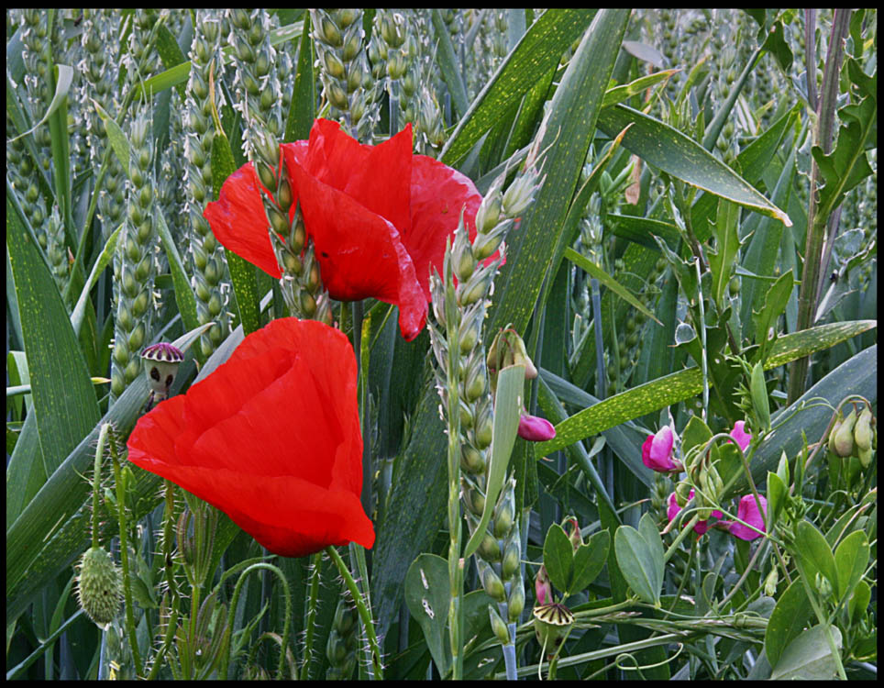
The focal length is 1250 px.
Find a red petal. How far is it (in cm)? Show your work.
Position in the image: (270, 439)
Opposite edges: (207, 377), (372, 540)
Size in the image = √((372 - 207)² + (540 - 377)²) = 232 px
Physical size ≈ 5.7 cm
Distance from the camera = focal length · physical size / size in the image = 1250 · 5.7 / 232 = 30.7 cm
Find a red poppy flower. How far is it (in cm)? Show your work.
Position in the image: (356, 216)
Opposite edges: (221, 194), (474, 235)
Size in the image = √((474 - 221)² + (235 - 194)²) = 256 px
Physical size ≈ 7.1 cm
Distance from the camera = focal length · physical size / size in the image = 1250 · 7.1 / 256 = 34.7 cm
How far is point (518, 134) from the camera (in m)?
0.450
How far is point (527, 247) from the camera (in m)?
0.401
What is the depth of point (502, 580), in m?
0.297
